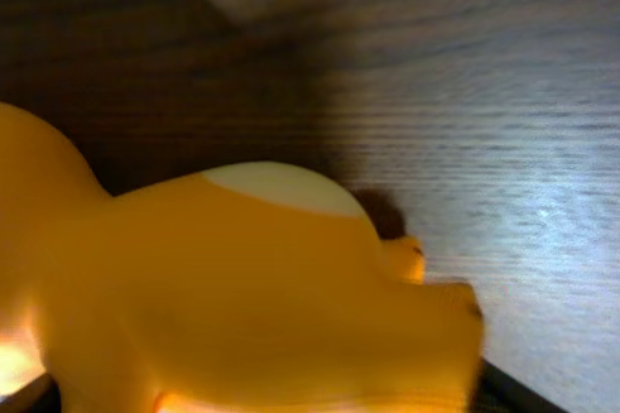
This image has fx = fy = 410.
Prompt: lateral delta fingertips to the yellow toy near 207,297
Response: Left: 1.1 cm

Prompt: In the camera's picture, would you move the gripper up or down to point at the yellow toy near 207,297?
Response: Up

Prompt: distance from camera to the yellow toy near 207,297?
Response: 7.1 cm

